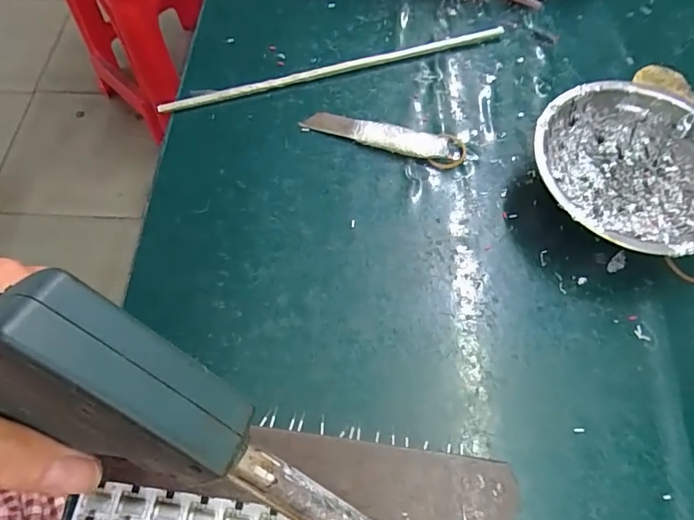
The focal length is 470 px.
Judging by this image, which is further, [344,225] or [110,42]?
[110,42]

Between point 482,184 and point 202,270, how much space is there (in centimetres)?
19.4

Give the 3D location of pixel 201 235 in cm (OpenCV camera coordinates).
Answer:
(-9.4, -1.6, 30.2)

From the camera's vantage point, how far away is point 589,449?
0.25m

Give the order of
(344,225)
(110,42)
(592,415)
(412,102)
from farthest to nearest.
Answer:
(110,42)
(412,102)
(344,225)
(592,415)

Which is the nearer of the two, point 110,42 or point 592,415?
point 592,415

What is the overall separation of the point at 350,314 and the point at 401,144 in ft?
0.42

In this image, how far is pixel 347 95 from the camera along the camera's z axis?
358 mm

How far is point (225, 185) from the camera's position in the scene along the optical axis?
321 mm

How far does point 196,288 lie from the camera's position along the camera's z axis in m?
0.29

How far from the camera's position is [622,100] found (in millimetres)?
315

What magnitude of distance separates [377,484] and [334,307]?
101 mm

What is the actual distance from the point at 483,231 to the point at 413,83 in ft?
0.43

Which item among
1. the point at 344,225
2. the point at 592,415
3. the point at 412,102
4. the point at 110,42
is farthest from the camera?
the point at 110,42

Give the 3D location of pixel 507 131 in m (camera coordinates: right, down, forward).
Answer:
(0.117, -0.094, 0.342)

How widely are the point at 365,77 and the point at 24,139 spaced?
4.977 feet

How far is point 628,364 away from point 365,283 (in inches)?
6.29

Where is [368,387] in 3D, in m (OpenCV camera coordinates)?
(0.012, 0.072, 0.265)

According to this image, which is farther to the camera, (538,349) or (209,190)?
(209,190)

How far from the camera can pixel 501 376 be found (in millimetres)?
268

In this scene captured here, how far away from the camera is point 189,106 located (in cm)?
34.9

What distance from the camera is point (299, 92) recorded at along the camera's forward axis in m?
0.36

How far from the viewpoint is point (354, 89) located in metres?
0.36
